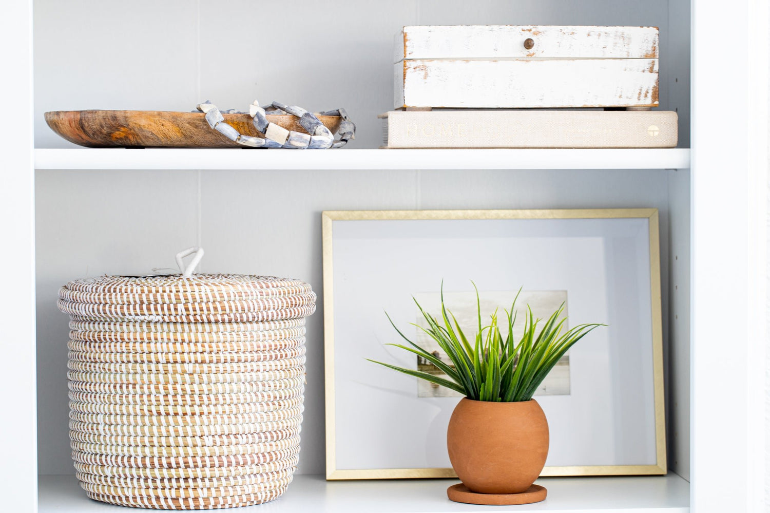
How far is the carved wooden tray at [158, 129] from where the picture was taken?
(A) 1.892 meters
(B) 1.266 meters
B
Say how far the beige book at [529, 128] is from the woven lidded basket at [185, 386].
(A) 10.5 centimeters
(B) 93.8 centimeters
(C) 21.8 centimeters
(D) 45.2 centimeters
D
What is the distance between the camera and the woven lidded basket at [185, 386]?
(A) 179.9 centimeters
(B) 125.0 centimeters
B
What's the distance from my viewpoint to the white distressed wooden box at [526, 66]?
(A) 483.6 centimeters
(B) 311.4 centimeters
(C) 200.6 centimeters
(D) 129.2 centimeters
D
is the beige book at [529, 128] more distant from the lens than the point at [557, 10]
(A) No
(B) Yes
A
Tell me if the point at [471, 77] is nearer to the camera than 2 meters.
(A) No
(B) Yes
B
